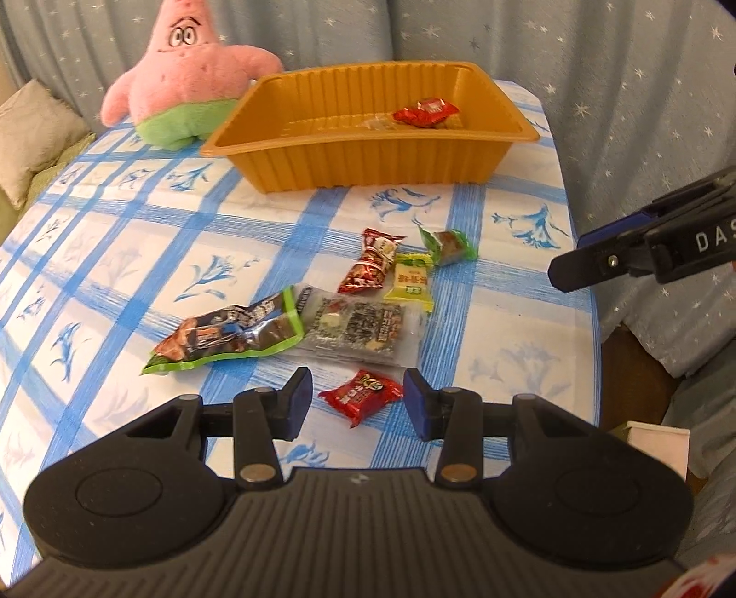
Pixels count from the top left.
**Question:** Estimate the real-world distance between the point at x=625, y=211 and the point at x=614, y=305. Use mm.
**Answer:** 293

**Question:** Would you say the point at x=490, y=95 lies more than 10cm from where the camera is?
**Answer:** yes

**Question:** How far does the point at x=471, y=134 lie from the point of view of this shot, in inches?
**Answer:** 8.7

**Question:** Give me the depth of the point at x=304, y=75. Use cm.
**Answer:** 35.9

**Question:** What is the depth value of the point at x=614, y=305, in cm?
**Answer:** 77.5

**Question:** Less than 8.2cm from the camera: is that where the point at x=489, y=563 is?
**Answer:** yes

